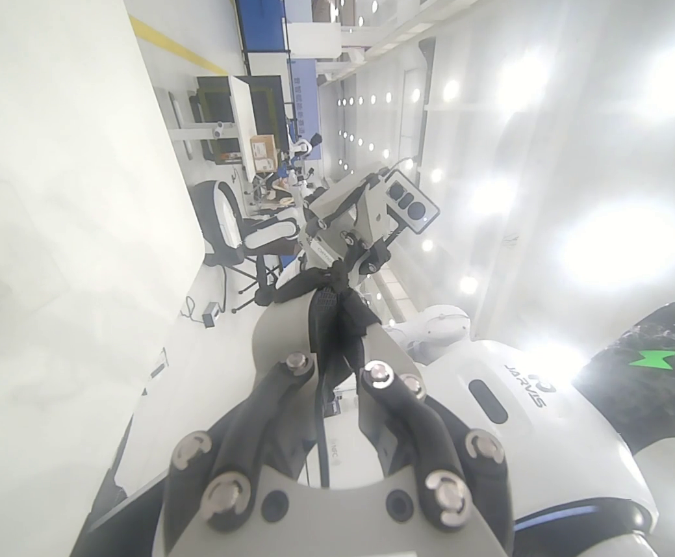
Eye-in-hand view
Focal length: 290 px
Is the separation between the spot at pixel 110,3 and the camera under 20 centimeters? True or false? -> false
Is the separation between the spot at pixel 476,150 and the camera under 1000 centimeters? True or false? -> true
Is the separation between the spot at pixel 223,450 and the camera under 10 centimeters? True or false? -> true
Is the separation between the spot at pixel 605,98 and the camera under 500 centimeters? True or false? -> true
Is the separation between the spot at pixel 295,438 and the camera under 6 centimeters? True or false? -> false
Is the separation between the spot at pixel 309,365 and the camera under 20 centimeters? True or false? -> true
